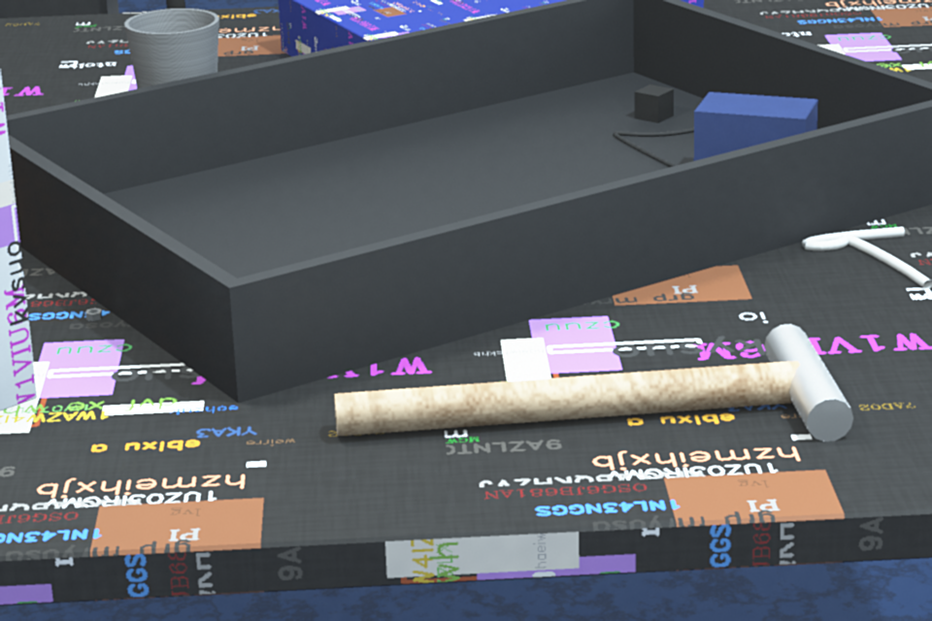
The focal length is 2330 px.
1. Okay, the hammer versus the cube @ (653,104): which one's closer to the camera?
The hammer.
2. Can the hand, opened 0.02 metres, get around the cube @ (653,104)?
No.
